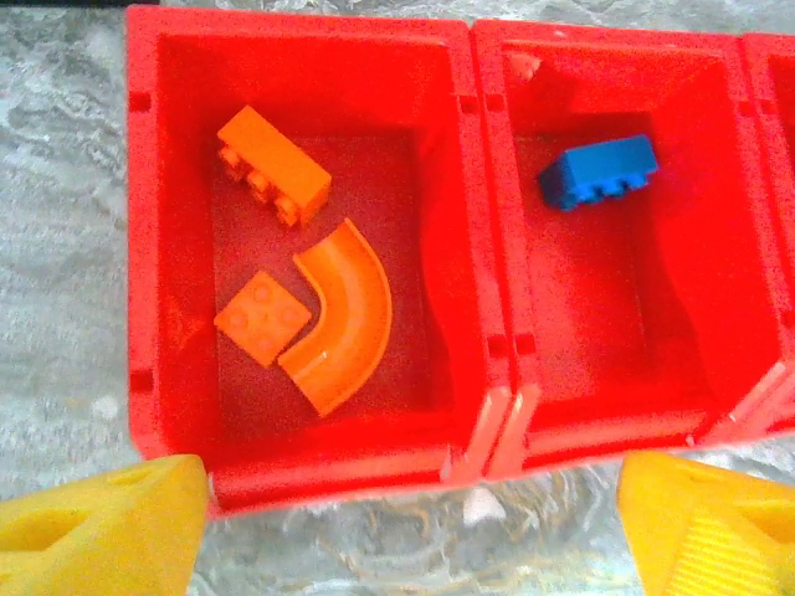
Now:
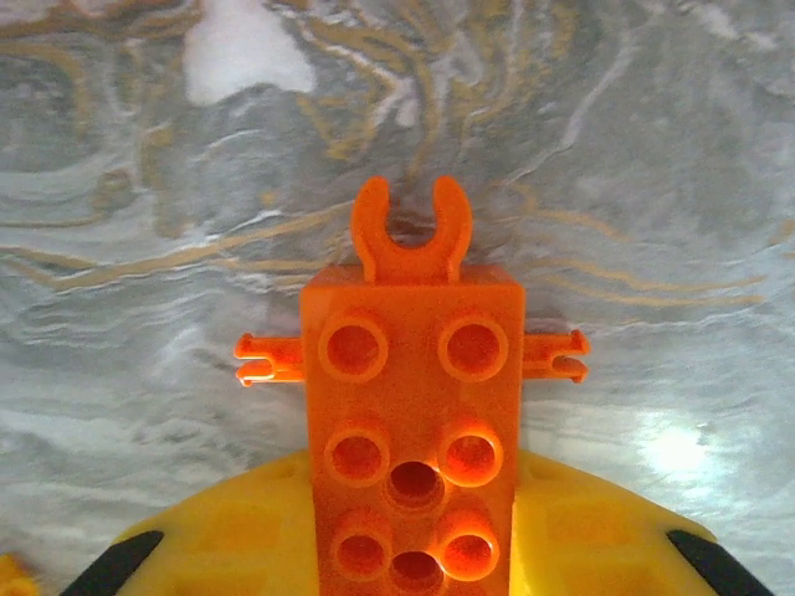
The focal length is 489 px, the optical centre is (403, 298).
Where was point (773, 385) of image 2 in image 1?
out of view
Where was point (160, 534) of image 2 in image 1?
on the gripper
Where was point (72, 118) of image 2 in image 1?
[422, 534]
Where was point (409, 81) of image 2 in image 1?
[535, 513]
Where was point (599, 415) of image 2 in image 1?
out of view
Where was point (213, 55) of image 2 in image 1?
[472, 508]
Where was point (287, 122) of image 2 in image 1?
[496, 529]
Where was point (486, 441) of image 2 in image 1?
out of view
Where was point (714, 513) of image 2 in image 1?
out of view
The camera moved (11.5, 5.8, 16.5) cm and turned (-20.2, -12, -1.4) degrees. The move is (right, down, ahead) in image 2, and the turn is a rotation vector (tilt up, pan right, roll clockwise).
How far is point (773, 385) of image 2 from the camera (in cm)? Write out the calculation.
Match in image 1: out of view, so can't triangulate
Depth by eye ≈ 9.1 cm
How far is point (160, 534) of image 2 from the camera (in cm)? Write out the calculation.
Match in image 1: it moves with the camera, so can't triangulate
Depth by eye ≈ 6.3 cm
